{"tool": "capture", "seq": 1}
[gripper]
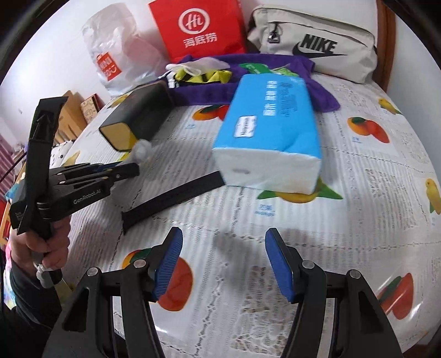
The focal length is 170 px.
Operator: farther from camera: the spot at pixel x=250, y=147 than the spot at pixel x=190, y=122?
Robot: No.
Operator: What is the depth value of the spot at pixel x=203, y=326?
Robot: The spot at pixel x=203, y=326 sits about 0.104 m away.
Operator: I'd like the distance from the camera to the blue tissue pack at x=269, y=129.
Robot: Close to 0.126 m.
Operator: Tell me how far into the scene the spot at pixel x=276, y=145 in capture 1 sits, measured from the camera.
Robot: 0.119 m, roughly.
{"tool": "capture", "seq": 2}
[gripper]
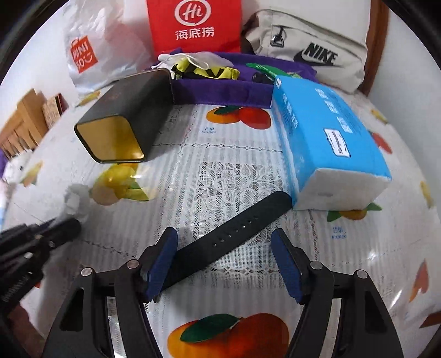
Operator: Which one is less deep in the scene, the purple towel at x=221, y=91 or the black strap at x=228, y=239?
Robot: Pretty sure it's the black strap.
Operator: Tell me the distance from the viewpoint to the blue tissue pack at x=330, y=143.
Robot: Somewhere near 0.098 m.
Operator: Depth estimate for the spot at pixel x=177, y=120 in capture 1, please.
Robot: Somewhere near 0.262 m.
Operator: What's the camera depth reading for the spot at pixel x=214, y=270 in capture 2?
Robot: The camera is 0.107 m from the spot at pixel x=214, y=270 in capture 2.
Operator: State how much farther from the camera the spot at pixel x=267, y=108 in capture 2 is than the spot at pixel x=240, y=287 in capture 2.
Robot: That's about 0.116 m.
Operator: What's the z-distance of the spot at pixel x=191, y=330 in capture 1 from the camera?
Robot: It's roughly 0.103 m from the lens.
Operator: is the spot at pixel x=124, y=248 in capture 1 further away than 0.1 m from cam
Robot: Yes.
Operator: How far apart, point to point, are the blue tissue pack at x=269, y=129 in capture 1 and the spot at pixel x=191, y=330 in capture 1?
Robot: My estimate is 0.181 m.
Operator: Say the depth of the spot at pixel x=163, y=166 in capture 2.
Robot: Close to 0.160 m.
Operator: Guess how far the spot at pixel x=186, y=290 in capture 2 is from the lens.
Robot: Roughly 0.099 m from the viewpoint.
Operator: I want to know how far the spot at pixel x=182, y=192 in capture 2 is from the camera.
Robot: Around 0.143 m.
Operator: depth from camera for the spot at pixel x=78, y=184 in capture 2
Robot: About 0.146 m.
